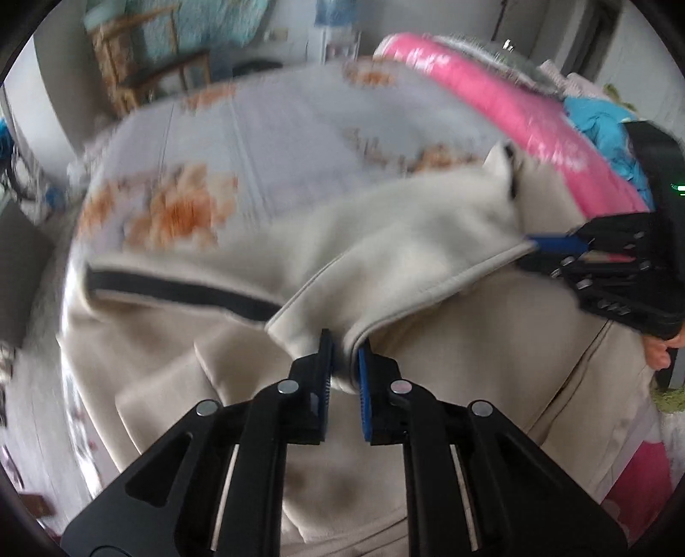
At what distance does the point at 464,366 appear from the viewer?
0.136 meters

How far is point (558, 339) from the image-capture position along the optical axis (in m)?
0.143

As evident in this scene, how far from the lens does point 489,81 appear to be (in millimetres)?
348

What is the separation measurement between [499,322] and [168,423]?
0.207 metres

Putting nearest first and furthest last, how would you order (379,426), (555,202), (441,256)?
(379,426)
(441,256)
(555,202)

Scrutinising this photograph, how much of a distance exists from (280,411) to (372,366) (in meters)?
0.040

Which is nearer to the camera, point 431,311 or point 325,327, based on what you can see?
point 325,327

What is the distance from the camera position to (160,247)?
0.175m

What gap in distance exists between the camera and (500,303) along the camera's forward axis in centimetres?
15.7

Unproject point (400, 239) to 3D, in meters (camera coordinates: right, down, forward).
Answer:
(0.032, -0.018, 0.145)

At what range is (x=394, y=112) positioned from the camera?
0.297m

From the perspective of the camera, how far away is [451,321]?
149 millimetres

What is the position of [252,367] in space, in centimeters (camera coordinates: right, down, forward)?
(-4.6, 4.8, 12.2)

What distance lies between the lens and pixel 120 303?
0.406ft

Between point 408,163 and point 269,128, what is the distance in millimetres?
159

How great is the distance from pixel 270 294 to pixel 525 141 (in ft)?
1.398

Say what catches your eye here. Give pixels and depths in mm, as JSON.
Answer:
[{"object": "cream jacket", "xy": [357, 475], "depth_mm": 103}]

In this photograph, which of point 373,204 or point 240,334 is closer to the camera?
point 240,334
